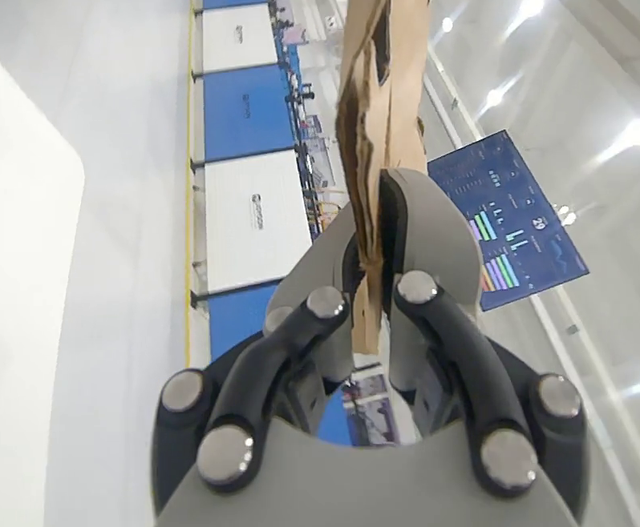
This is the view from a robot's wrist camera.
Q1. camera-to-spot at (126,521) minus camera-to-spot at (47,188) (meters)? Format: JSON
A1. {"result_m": 1.42}

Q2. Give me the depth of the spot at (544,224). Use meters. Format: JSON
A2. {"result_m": 3.13}

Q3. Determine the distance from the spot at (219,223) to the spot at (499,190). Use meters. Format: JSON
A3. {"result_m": 2.64}

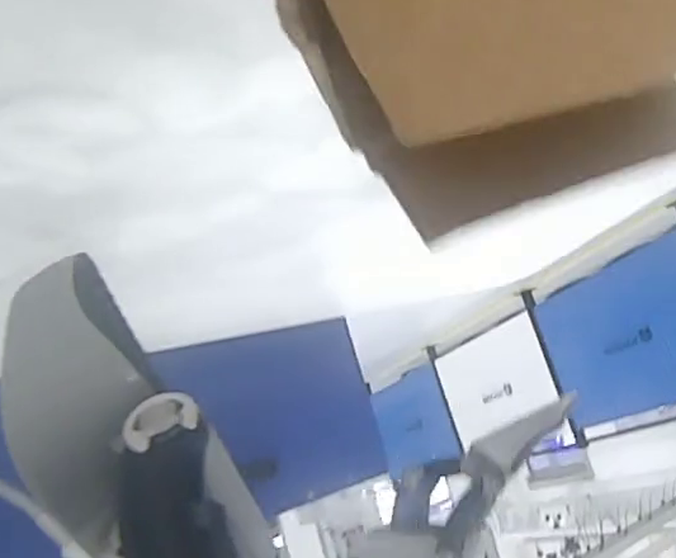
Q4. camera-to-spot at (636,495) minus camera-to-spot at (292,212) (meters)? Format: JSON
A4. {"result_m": 5.13}

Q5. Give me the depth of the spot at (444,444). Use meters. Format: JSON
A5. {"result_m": 4.87}

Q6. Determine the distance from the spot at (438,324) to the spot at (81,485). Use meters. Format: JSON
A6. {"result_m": 4.35}

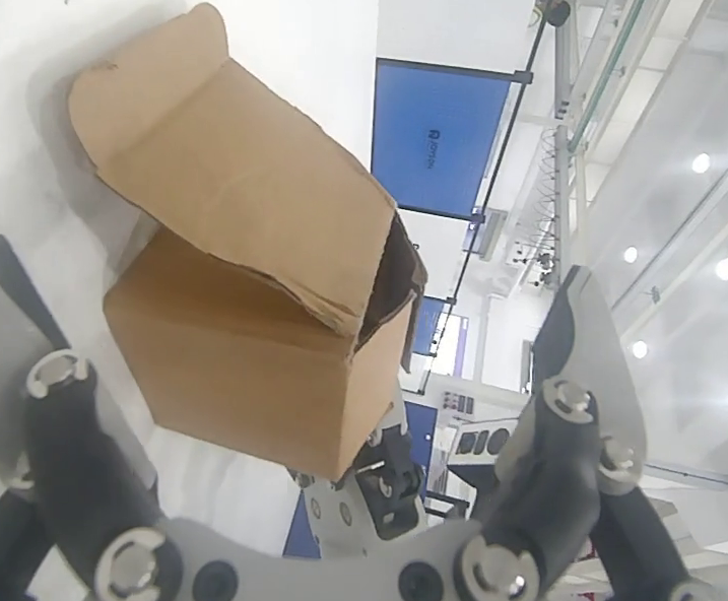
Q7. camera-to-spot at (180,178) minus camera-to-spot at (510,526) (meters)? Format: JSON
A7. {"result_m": 0.05}

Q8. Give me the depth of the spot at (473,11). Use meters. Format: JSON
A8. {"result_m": 2.75}

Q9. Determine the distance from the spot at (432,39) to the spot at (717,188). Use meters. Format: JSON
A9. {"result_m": 3.39}

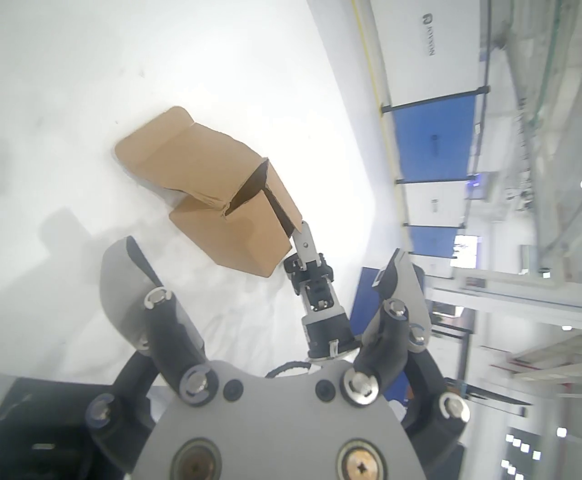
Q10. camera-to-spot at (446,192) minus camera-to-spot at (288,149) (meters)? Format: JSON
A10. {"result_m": 3.13}

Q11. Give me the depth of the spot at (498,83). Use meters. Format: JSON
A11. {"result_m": 3.38}

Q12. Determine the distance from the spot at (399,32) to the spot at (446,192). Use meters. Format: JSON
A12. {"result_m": 2.45}

